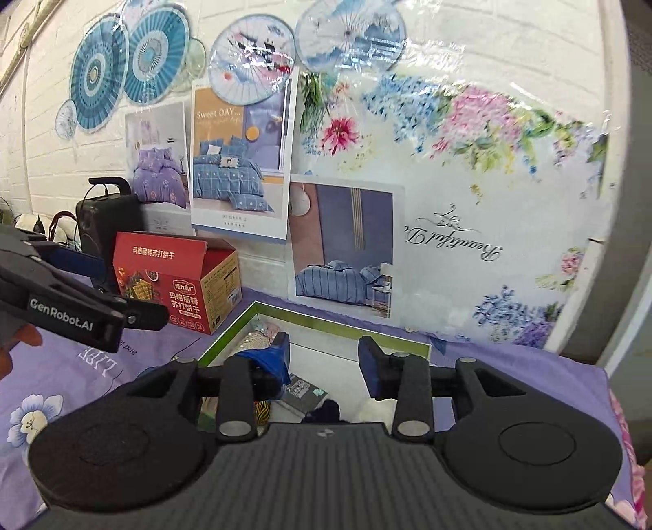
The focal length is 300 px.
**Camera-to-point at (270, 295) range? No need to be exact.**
58 cm

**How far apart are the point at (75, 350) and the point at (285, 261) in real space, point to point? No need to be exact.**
45 cm

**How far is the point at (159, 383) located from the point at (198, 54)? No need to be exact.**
56 cm

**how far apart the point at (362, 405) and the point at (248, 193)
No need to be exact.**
37 cm

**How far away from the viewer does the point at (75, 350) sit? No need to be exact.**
40 cm

